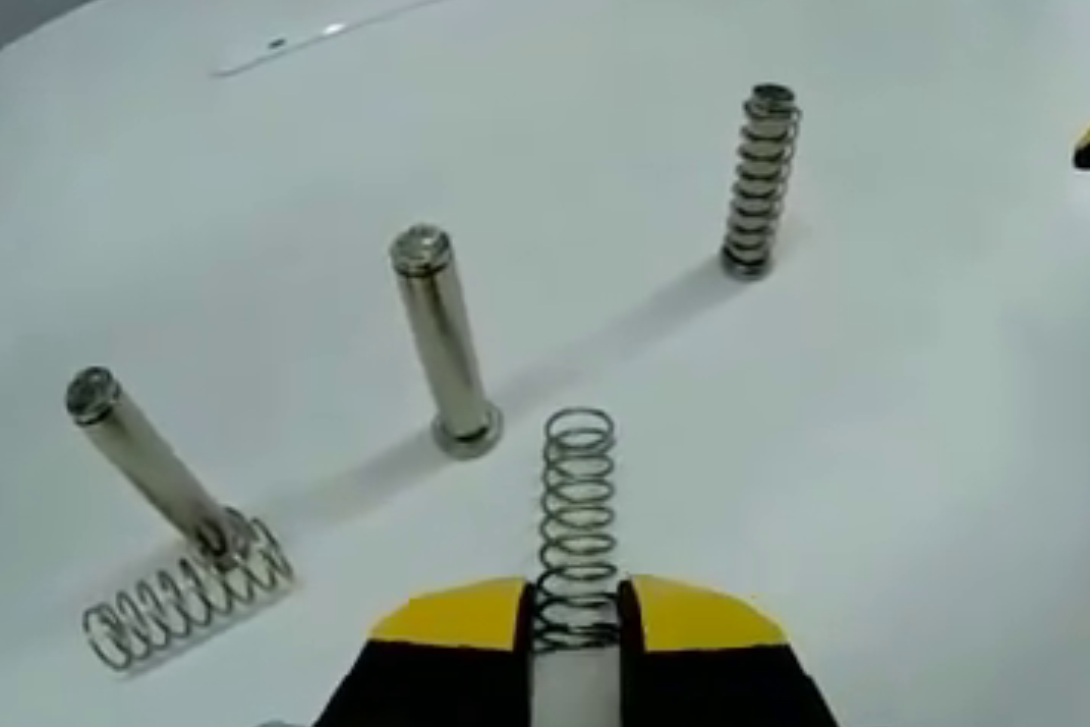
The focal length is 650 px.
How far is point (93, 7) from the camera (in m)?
0.626
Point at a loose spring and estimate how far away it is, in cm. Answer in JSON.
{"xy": [190, 591], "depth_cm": 11.7}
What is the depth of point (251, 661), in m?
0.107
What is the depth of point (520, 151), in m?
0.250
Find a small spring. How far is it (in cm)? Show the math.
Location: (578, 511)
Edges: (538, 531), (615, 531)
Apparent size = 615 − 538 = 77 px
Real size ≈ 1.7 cm
Depth = focal length × real size / apparent size = 650 × 1.7 / 77 = 14.4 cm
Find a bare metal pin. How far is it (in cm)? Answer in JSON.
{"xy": [441, 334], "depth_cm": 12.4}
